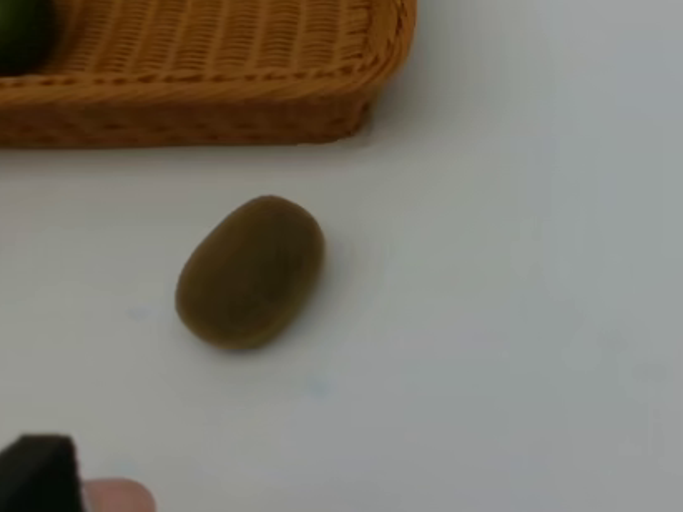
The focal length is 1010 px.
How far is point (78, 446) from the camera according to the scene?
45.1 cm

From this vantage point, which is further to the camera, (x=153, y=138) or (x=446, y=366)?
(x=153, y=138)

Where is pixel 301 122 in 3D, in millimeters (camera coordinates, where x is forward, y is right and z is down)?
(540, -21, -71)

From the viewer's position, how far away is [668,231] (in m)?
0.484

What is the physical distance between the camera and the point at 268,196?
0.492m

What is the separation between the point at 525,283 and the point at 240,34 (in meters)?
0.269

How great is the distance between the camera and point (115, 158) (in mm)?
571

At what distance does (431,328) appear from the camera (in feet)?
1.528

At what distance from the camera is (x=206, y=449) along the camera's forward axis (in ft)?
1.445

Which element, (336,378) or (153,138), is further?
(153,138)

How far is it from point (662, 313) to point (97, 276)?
274 mm

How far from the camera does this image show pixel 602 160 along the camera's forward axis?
0.521 meters

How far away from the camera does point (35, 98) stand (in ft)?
1.707

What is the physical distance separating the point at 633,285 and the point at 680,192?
0.066 meters

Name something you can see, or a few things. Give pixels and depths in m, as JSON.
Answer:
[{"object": "kiwi", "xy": [250, 273], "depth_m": 0.459}]

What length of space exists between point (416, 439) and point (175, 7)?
1.191 feet

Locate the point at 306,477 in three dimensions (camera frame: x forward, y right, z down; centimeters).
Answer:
(42.5, -1.4, 9.2)
